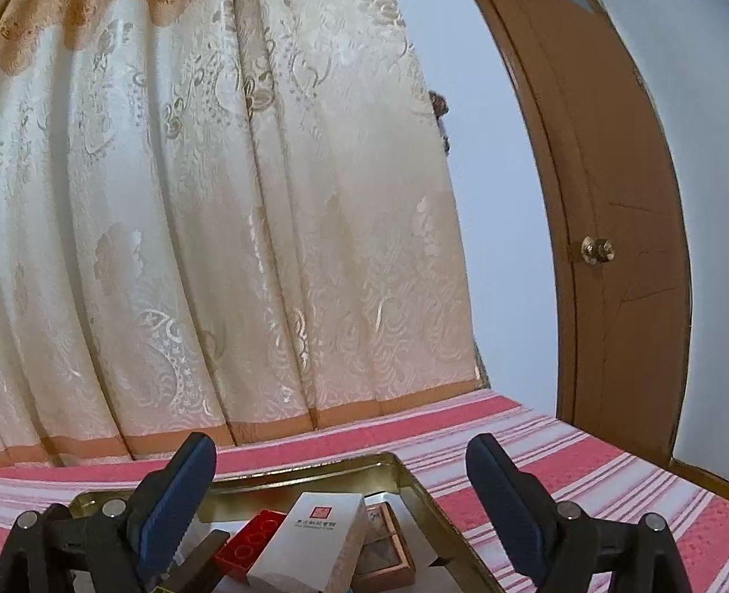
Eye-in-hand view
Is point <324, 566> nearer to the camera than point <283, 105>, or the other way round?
point <324, 566>

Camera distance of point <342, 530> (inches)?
~5.9 in

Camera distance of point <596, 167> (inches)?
~26.3 in

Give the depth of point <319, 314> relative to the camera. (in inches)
~15.8 in

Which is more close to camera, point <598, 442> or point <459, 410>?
point <598, 442>

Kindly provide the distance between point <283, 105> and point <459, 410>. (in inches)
~17.7 in

